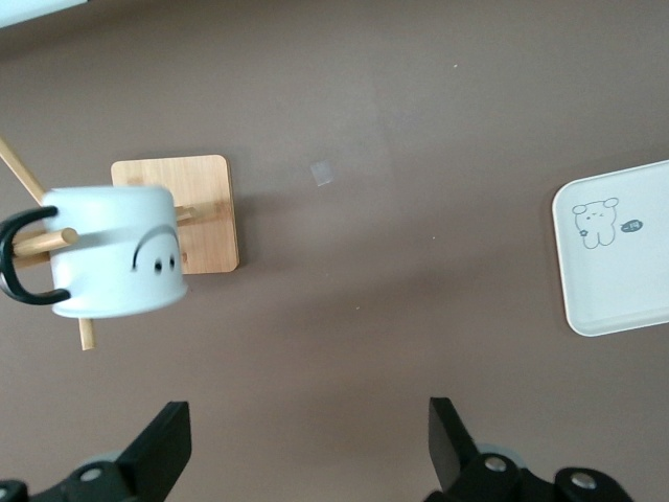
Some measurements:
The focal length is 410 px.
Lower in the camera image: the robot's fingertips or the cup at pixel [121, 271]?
The robot's fingertips.
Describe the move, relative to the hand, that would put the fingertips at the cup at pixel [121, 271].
137 mm left, then 42 mm up, then 115 mm forward.
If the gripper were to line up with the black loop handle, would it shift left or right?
Left.
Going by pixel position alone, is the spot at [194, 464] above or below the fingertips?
Below.
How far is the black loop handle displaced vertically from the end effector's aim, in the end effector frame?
72 mm up.
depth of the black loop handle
235 mm.
